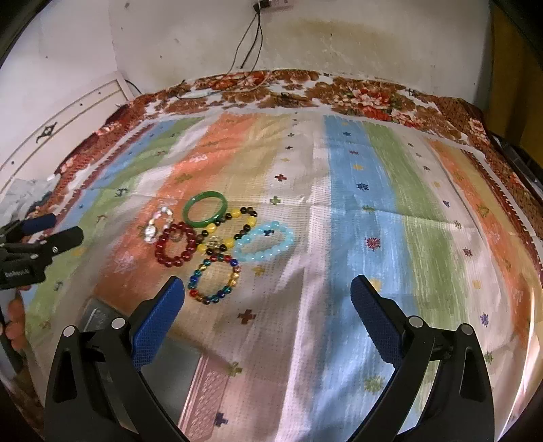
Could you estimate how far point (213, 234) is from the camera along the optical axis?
28.3 centimetres

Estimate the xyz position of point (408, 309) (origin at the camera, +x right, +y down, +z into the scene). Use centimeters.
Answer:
(16.0, 10.0, 18.9)

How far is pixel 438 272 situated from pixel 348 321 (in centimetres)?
15.5

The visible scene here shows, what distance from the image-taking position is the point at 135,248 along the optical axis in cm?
26.6

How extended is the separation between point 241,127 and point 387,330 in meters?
0.552

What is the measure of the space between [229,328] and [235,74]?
1041 millimetres

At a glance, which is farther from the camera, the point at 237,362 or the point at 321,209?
the point at 321,209

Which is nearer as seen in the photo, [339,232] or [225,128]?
[339,232]

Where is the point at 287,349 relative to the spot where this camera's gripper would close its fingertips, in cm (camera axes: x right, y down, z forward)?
(1.5, 8.5, 4.4)

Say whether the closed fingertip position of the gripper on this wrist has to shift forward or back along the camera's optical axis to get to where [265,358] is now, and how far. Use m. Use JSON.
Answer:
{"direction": "forward", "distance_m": 0.039}

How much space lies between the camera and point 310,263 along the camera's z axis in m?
0.242

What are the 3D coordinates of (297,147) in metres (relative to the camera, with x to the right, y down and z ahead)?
(0.058, -0.162, 0.425)

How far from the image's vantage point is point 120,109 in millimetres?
793

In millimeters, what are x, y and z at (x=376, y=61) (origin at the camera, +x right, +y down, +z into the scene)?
(485, -736, 646)

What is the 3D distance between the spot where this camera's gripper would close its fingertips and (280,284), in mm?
103

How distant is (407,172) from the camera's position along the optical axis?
0.361 m

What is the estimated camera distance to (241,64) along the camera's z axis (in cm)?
79.4

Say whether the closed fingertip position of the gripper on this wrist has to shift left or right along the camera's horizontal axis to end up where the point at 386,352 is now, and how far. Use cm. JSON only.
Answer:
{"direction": "right", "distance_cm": 4.6}

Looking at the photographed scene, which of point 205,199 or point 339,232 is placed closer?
point 339,232

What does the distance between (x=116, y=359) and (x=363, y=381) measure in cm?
20.4

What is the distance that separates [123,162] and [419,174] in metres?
0.748

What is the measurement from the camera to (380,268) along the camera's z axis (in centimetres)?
23.0

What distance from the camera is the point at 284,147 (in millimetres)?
428

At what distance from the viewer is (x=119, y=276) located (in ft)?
0.757

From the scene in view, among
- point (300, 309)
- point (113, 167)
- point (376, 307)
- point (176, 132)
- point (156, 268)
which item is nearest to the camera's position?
point (376, 307)

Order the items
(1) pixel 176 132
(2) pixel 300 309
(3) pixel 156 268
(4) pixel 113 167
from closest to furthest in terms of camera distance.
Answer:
(2) pixel 300 309
(3) pixel 156 268
(4) pixel 113 167
(1) pixel 176 132

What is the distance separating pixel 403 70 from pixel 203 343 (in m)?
1.175
